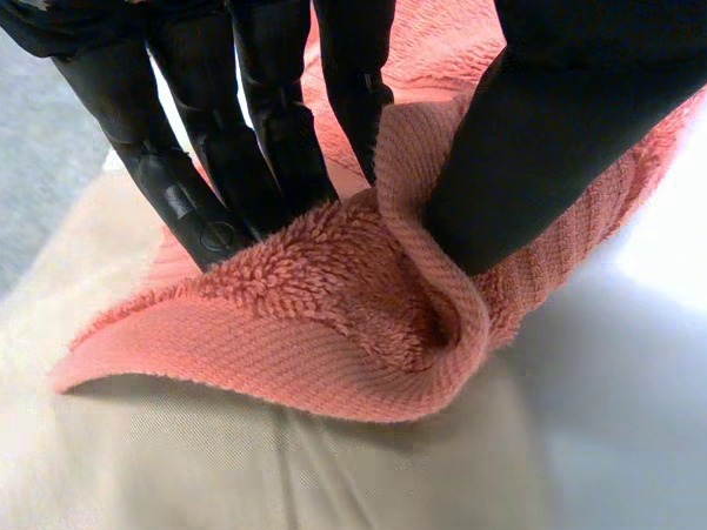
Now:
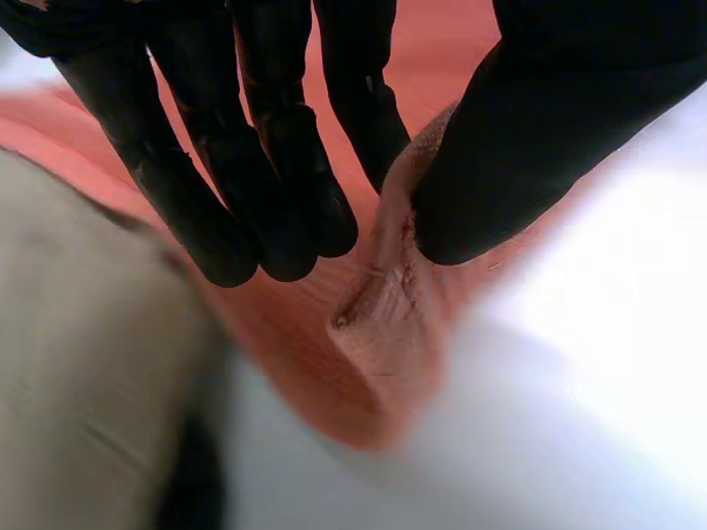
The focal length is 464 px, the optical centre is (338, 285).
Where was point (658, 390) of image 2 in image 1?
out of view
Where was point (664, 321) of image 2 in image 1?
out of view
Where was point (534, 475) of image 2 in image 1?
out of view
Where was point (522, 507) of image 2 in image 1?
out of view
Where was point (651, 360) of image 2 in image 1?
out of view
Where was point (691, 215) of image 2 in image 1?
out of view
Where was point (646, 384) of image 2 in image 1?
out of view
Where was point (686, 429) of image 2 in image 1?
out of view
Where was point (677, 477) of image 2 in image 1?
out of view
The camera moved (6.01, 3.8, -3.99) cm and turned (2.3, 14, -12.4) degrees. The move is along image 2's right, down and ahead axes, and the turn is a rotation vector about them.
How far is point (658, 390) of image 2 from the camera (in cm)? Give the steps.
Match in image 1: out of view, so can't triangulate
Depth ≈ 18.5 cm
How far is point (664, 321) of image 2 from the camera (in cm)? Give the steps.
Match in image 1: out of view, so can't triangulate
Depth ≈ 19.4 cm
